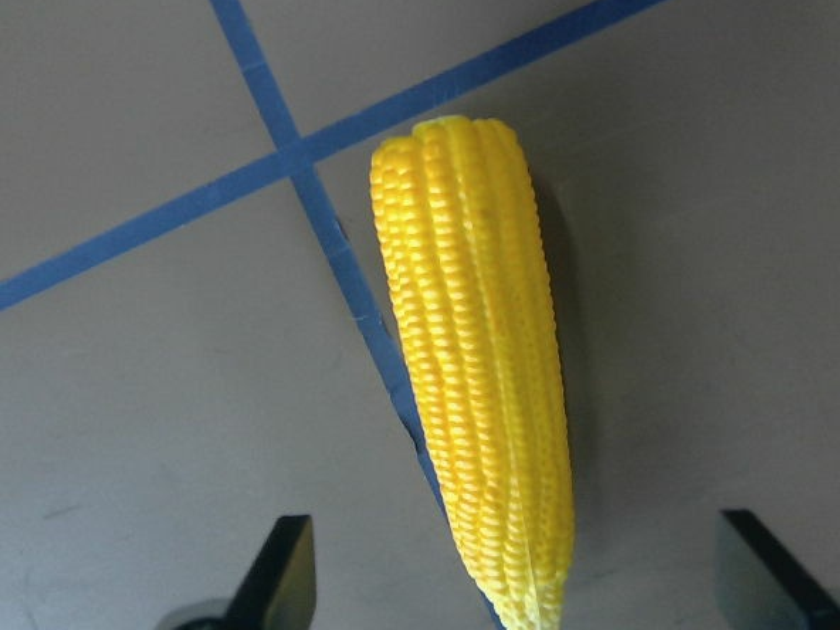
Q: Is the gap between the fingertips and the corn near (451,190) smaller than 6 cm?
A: no
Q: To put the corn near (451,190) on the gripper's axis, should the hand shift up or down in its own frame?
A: up
